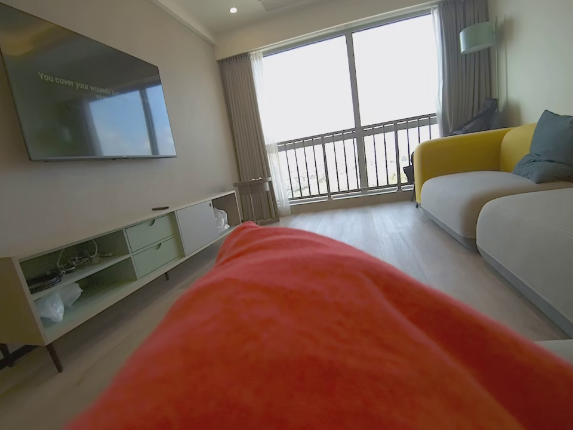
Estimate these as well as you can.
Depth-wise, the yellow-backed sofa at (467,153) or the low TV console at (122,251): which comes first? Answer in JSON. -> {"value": "low TV console"}
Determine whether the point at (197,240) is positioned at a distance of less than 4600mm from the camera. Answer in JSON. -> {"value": true}
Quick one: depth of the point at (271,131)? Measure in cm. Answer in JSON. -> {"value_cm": 369.8}
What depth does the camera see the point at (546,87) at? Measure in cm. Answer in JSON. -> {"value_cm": 214.1}
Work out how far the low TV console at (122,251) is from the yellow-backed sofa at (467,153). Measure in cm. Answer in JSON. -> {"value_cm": 260.5}
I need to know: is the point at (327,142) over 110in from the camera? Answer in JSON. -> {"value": true}
